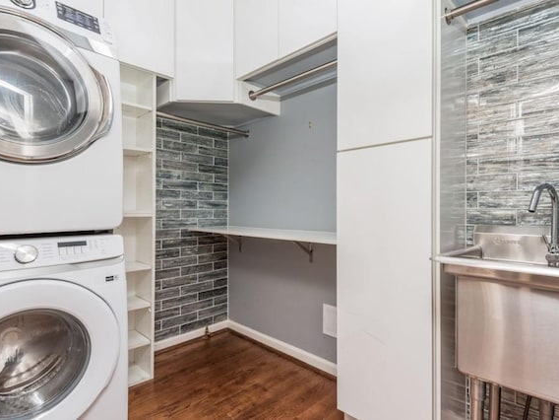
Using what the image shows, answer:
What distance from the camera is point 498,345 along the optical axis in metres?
1.04

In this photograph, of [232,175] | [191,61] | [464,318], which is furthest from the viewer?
[232,175]

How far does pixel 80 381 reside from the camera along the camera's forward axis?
4.11 feet

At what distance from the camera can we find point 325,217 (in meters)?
2.12

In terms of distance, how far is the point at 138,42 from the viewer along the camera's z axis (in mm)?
1914

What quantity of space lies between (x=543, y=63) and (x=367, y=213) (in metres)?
0.93

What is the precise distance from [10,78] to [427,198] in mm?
1650

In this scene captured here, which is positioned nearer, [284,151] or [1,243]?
[1,243]

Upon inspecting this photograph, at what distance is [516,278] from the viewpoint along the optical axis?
3.13 feet

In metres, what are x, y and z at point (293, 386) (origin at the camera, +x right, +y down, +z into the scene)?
(0.09, 1.05, 1.90)

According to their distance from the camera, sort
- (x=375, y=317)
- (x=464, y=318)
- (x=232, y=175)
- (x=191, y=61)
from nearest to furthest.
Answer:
(x=464, y=318), (x=375, y=317), (x=191, y=61), (x=232, y=175)

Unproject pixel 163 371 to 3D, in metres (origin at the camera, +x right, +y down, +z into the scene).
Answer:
(-0.75, 1.05, 2.12)

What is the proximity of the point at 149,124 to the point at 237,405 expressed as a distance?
175cm

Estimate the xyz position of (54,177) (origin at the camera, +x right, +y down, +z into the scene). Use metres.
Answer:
(-0.87, -0.12, 1.28)

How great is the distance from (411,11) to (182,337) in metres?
2.56

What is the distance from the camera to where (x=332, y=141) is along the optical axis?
2.07 meters

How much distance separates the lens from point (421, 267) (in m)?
1.24

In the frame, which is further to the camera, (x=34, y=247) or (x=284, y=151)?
(x=284, y=151)

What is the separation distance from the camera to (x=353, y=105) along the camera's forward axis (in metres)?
1.47

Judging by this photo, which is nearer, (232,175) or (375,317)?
(375,317)

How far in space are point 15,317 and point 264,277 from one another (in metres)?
1.59

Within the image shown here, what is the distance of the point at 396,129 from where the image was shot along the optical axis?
132 cm

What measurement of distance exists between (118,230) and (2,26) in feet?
4.18
